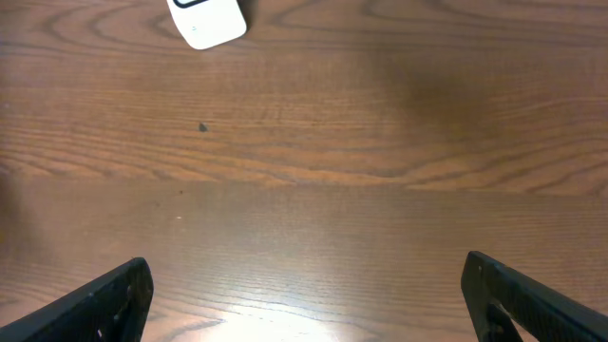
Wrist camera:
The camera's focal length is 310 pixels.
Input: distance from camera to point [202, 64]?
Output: 0.459 metres
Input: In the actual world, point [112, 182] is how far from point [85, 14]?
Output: 0.294 metres
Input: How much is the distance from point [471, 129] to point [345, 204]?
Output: 0.187 metres
